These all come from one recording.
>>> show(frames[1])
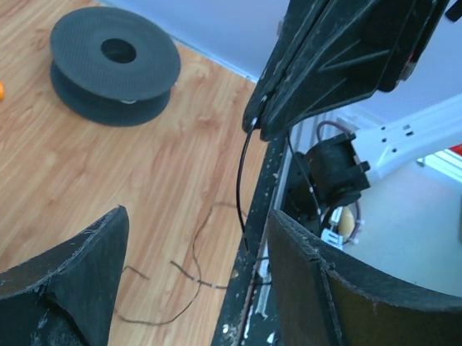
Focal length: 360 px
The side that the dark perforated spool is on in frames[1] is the left.
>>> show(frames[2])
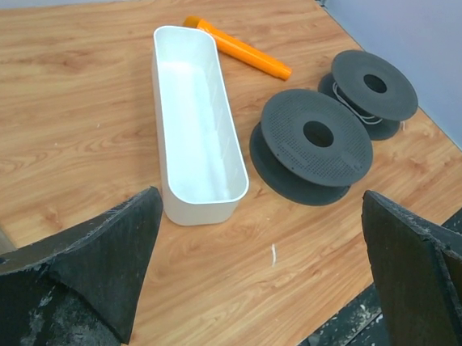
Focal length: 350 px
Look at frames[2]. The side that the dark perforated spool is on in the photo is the right.
